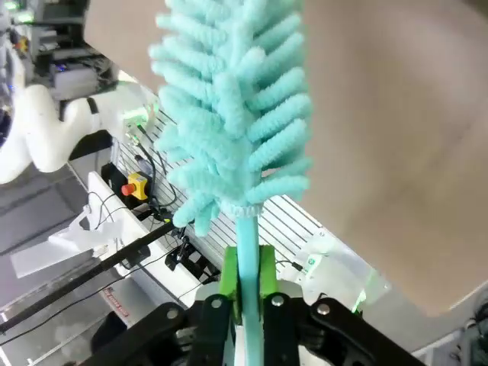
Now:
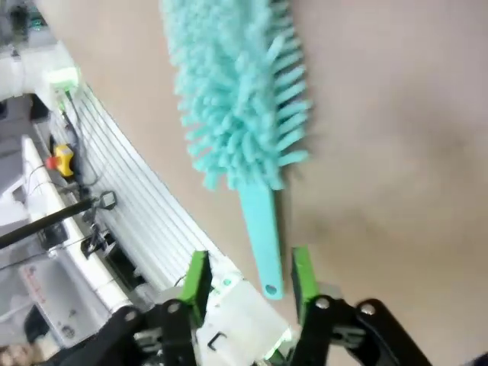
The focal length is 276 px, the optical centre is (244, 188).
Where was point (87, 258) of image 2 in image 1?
[172, 269]
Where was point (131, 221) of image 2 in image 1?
[214, 229]
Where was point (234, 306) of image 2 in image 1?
[324, 275]
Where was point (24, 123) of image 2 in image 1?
hidden
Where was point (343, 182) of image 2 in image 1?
[401, 167]
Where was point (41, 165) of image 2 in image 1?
[112, 194]
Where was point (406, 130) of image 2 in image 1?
[431, 132]
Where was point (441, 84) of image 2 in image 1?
[447, 105]
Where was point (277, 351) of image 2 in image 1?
[357, 310]
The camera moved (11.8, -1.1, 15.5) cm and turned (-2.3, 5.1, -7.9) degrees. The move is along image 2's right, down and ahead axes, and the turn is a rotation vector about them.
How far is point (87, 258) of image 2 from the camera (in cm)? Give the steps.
In image 1: (172, 269)
Lens distortion: too large to triangulate
Depth by eye ≈ 71.3 cm
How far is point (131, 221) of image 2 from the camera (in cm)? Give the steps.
In image 1: (214, 229)
Lens distortion: too large to triangulate
Depth by eye ≈ 68.6 cm
